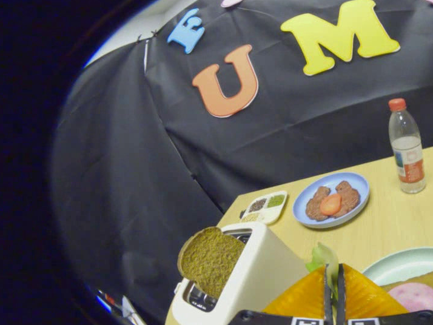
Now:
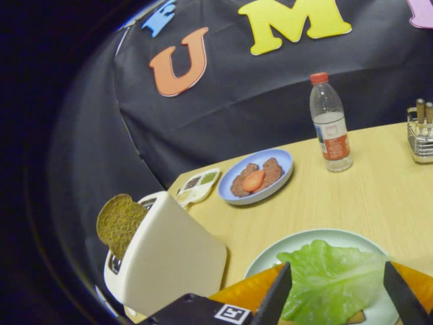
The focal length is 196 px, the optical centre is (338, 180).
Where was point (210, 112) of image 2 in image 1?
[268, 134]
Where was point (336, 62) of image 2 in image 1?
[391, 81]
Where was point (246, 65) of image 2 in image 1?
[300, 85]
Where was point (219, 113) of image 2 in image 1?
[278, 134]
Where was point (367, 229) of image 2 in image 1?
out of view
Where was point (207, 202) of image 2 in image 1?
[279, 225]
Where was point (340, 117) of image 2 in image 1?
[418, 142]
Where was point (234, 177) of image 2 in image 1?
[307, 200]
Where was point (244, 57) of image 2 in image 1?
[297, 78]
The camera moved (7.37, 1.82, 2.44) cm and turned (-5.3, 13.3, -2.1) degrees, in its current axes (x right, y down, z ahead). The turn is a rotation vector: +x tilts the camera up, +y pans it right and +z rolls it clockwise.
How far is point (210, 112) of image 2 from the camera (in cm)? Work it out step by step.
In image 1: (268, 134)
Lens distortion: too large to triangulate
Depth ~ 59.6 cm
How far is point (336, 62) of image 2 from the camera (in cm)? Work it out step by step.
In image 1: (391, 81)
Lens distortion: too large to triangulate
Depth ~ 55.3 cm
